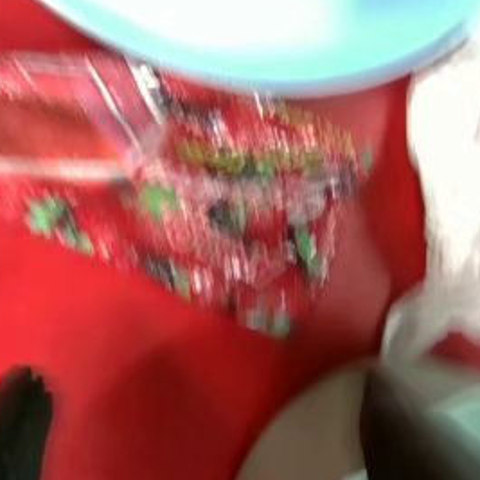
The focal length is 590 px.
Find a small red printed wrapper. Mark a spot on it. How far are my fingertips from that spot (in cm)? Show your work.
Where the fingertips would meet: pixel (198, 397), depth ≈ 9.5 cm
Small red printed wrapper: pixel (173, 177), depth ≈ 14.2 cm
Forward = object depth - fingertip depth = 14.2 - 9.5 = 4.7 cm
Right of the fingertips ≈ -0.7 cm
Down from the fingertips ≈ -3.7 cm
Total distance = √(forward² + right² + down²) = √(4.7² + (-0.7)² + (-3.7)²) = 6.0 cm
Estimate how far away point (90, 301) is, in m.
0.147
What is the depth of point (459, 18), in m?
0.148
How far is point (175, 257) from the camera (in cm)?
15.0
